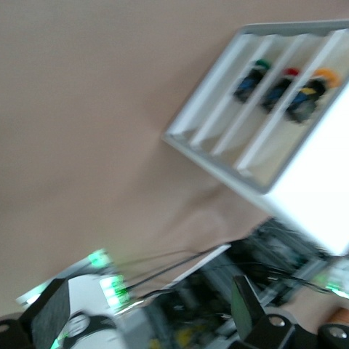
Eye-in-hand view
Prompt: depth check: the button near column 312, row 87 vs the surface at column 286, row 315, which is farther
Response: button near column 312, row 87

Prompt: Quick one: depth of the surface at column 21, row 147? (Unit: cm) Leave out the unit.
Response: 46.5

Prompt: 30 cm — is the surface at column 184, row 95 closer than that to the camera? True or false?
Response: false

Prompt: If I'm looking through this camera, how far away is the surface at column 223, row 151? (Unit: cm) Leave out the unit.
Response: 47.4

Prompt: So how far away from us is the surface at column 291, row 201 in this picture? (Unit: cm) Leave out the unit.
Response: 39.4

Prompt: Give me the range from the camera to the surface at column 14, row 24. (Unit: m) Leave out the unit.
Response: 0.393

